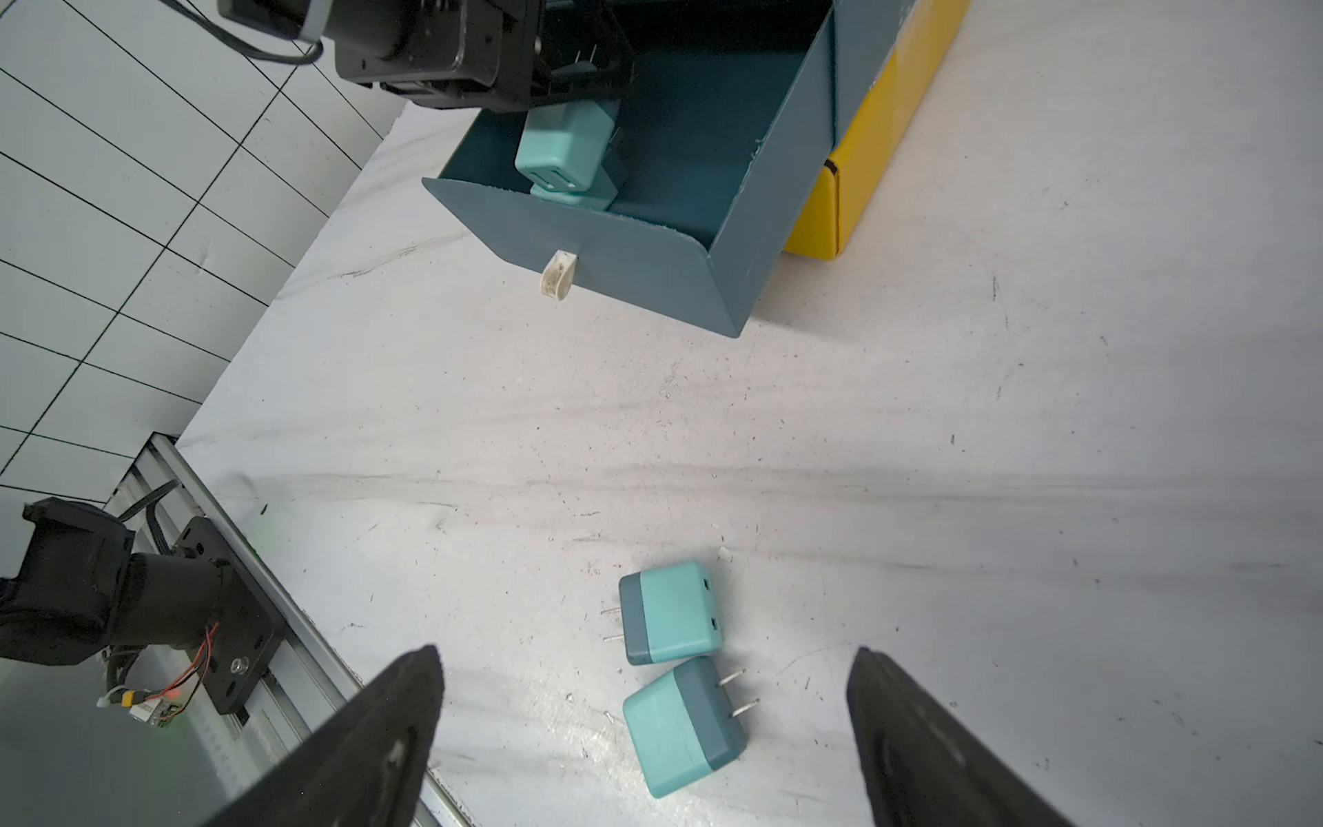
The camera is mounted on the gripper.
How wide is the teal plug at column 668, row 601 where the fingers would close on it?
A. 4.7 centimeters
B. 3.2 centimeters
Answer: A
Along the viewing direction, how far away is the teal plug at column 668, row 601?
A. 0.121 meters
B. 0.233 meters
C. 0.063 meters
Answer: B
